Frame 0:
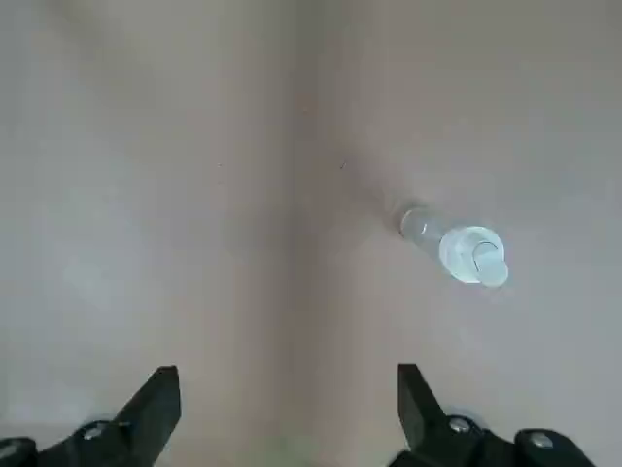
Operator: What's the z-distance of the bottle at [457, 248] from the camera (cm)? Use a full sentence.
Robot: Judging by eye, the bottle at [457, 248] is 38.8 cm from the camera.
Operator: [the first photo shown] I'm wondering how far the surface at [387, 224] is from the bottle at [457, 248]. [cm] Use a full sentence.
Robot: The bottle at [457, 248] and the surface at [387, 224] are 21.3 cm apart.
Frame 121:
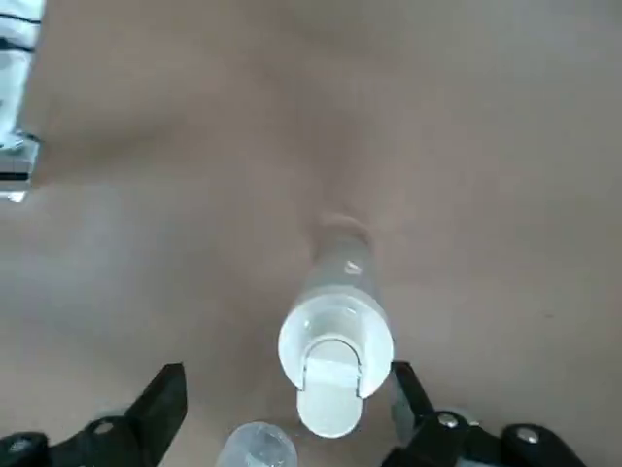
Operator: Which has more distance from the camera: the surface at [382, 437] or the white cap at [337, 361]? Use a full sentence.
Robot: In this photo, of the white cap at [337, 361] and the surface at [382, 437], the more distant one is the surface at [382, 437].
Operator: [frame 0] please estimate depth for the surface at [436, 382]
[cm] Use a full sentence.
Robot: Looking through the camera, the surface at [436, 382] is about 64.0 cm away.
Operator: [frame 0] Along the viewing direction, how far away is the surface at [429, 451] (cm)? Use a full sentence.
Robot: Along the camera's viewing axis, the surface at [429, 451] is 8.8 cm out.
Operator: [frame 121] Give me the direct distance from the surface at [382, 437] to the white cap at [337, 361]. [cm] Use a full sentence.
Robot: The straight-line distance between the surface at [382, 437] and the white cap at [337, 361] is 33.1 cm.
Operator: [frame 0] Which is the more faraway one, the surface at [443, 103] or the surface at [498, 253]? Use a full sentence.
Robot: Between the surface at [443, 103] and the surface at [498, 253], the more distant from the lens is the surface at [443, 103].
